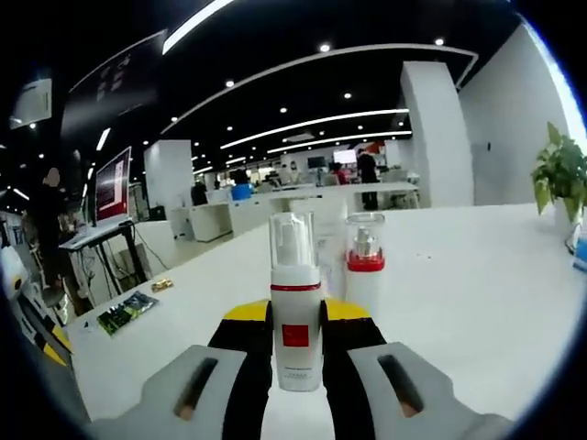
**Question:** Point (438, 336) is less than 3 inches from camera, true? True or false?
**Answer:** False.

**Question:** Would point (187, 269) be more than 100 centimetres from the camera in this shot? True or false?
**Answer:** False.

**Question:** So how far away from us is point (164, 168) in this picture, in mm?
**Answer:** Measured from the camera, point (164, 168) is 3703 millimetres away.

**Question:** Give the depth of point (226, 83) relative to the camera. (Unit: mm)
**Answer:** The camera is separated from point (226, 83) by 2497 millimetres.

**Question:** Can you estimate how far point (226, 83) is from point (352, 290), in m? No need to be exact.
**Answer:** The estimated distance from point (226, 83) to point (352, 290) is 3.44 metres.

